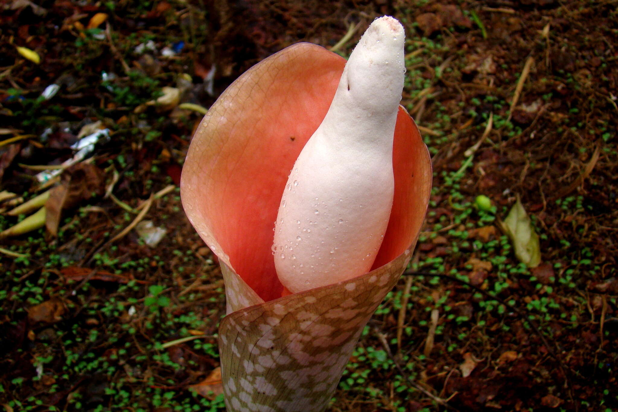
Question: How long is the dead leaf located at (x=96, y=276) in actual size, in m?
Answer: 0.054 m

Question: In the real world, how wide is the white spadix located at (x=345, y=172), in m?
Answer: 0.039 m

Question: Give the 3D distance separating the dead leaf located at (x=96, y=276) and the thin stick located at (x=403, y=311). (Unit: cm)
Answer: 18.6 cm

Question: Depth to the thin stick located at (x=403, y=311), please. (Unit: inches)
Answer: 17.0 in

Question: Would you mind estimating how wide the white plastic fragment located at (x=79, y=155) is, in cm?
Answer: 1.2 cm

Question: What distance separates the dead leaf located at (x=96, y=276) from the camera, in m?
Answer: 0.447 m

